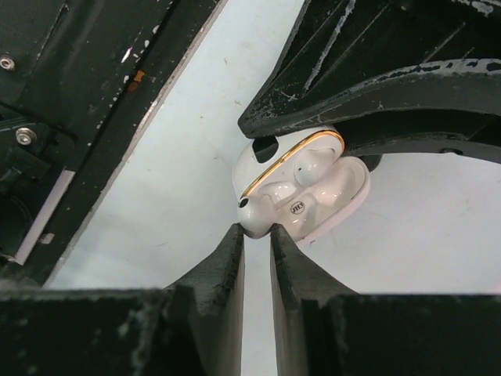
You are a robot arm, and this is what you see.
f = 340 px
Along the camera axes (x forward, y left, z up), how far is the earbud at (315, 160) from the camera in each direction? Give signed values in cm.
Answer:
13.5, -2.3, 1.1
